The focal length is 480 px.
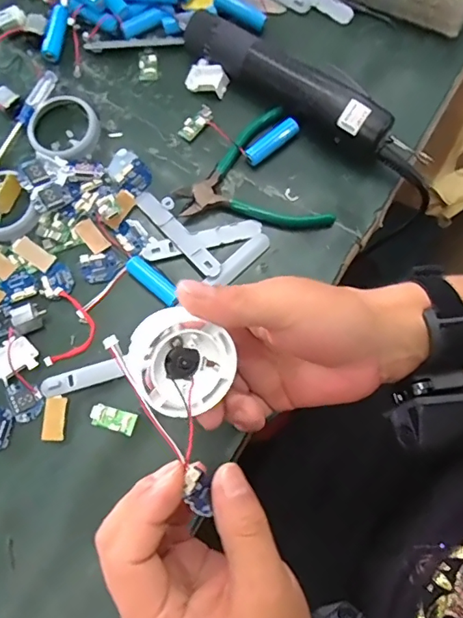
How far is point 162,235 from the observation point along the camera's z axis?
38.3 centimetres

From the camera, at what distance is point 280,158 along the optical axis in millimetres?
407

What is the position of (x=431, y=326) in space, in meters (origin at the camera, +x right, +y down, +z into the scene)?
(0.116, 0.010, 0.278)

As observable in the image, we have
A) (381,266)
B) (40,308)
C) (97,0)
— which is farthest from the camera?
(381,266)

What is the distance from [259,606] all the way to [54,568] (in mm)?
173

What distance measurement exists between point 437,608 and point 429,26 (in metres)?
0.454

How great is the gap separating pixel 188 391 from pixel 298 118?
0.842 feet

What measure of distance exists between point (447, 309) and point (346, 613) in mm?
195

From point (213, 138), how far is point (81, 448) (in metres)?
0.271

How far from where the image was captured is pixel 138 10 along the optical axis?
422 mm

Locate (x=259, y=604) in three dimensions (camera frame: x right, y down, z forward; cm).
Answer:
(1.3, 13.9, 22.6)

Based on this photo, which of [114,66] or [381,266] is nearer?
[114,66]

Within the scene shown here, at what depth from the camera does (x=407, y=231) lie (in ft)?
2.519

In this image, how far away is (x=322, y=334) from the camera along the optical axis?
0.851 ft

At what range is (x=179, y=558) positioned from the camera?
10.53 inches

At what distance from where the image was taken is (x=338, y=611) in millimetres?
296

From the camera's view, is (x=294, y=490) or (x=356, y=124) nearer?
(x=356, y=124)

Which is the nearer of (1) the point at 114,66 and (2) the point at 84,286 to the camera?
(2) the point at 84,286

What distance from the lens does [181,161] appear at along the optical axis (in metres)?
0.400

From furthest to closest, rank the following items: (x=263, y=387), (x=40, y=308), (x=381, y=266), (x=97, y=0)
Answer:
(x=381, y=266)
(x=97, y=0)
(x=40, y=308)
(x=263, y=387)

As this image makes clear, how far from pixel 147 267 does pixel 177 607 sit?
23.2 centimetres

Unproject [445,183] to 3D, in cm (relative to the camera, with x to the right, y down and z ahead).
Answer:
(30.6, -18.0, 68.9)

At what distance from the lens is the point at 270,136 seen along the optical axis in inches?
15.71
